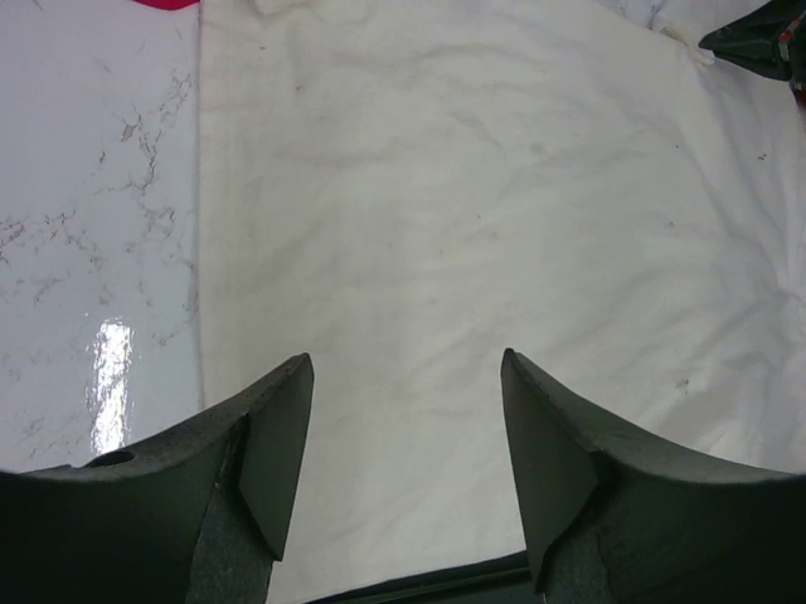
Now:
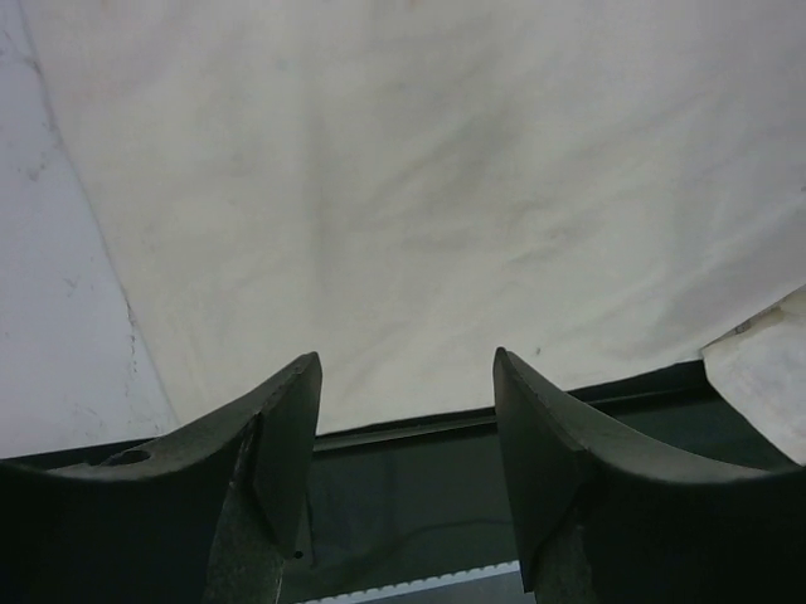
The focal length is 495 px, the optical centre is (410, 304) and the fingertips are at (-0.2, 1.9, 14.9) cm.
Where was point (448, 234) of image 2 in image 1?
[459, 407]
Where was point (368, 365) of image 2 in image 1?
[393, 517]
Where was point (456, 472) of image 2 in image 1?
out of view
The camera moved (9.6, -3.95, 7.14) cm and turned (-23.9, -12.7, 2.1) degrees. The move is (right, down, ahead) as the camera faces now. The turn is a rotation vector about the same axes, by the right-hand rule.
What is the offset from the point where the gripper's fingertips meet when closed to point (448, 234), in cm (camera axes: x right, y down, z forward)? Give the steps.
In image 1: (459, 407)
Lens distortion: small
With the camera's turn undone = (459, 407) rotated by (23.9, 12.7, -2.1) degrees = (576, 192)
Disparity in x = 576 − 448 = 128 px
Pixels from centre = 576 − 410 = 166 px
Depth = (focal length × move right − pixels from centre × move ahead) ÷ disparity = (495 × 9.6 − 166 × 7.14) ÷ 128 = (4752 − 1185.24) ÷ 128 = 3566.76 ÷ 128 = 27.9 cm
Right of the camera = (x − centre x) × depth ÷ focal length = (448 − 410) × 27.9 ÷ 495 = 2.1 cm
Down from the camera = (y − centre y) × depth ÷ focal length = (234 − 304) × 27.9 ÷ 495 = -3.9 cm
From the fingertips = (right, down, depth) − fingertips = (2.1, -3.9, 27.9) − (-0.2, 1.9, 14.9) = (2.3, -5.8, 13.0) cm
If I closed now, would that point be between the fingertips? no
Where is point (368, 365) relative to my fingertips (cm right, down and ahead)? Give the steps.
In image 1: (393, 517)
Lens distortion: small
With the camera's turn undone = (393, 517) rotated by (23.9, 12.7, -2.1) degrees = (506, 298)
Disparity in x = 506 − 368 = 138 px
Pixels from centre = 506 − 410 = 96 px
Depth = (focal length × move right − pixels from centre × move ahead) ÷ disparity = (495 × 9.6 − 96 × 7.14) ÷ 138 = (4752 − 685.44) ÷ 138 = 4066.56 ÷ 138 = 29.5 cm
Right of the camera = (x − centre x) × depth ÷ focal length = (368 − 410) × 29.5 ÷ 495 = -2.5 cm
Down from the camera = (y − centre y) × depth ÷ focal length = (365 − 304) × 29.5 ÷ 495 = 3.6 cm
From the fingertips = (right, down, depth) − fingertips = (-2.5, 3.6, 29.5) − (-0.2, 1.9, 14.9) = (-2.3, 1.7, 14.6) cm
If I closed now, would that point be between the fingertips? no
